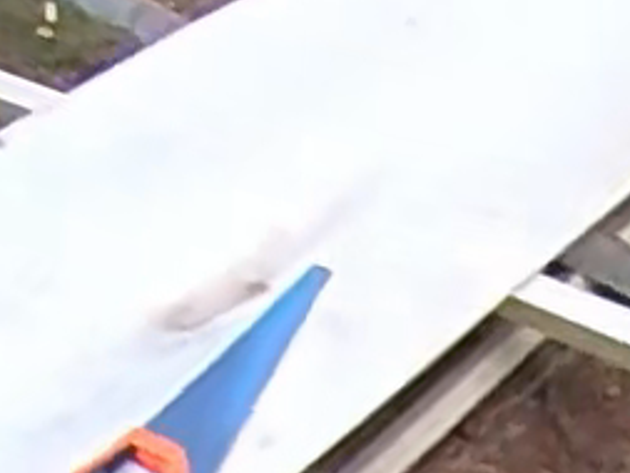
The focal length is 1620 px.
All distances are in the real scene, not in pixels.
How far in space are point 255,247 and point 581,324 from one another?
15.38 inches

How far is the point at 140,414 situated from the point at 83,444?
0.216 feet

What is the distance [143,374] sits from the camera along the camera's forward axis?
66.90 inches

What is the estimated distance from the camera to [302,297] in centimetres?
175.3

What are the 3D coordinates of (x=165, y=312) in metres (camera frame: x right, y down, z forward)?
(-0.162, 0.083, 1.775)

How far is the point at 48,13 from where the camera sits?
2.430 metres

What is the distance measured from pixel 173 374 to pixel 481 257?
484 millimetres

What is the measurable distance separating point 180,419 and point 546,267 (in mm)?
491

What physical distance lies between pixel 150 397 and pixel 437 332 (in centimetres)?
40.1

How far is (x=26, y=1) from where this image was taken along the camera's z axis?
2.458 m

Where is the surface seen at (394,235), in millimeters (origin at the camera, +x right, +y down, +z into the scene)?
(101, -2, 2051)

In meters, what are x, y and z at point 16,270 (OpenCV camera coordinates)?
(-0.337, 0.038, 1.843)

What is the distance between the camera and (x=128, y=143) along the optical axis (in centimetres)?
211.1

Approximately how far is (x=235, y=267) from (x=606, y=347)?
42.6 centimetres

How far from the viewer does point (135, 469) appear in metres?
1.589

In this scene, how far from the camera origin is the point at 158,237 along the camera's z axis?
194.1 cm

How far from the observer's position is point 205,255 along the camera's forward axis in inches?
74.39

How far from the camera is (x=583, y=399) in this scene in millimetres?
1780
